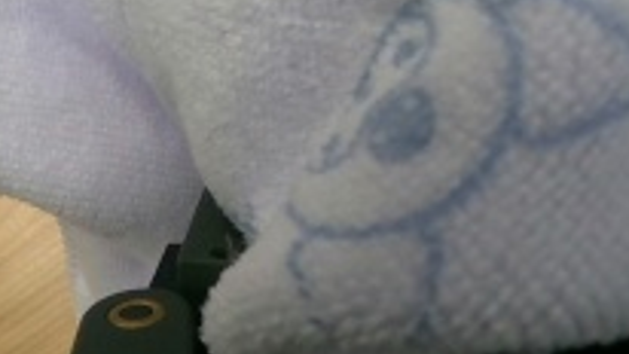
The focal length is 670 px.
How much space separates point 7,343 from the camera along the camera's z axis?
0.21 m

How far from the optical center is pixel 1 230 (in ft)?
0.70

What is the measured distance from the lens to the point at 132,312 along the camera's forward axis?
0.08 meters

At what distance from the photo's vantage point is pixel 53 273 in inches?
8.35
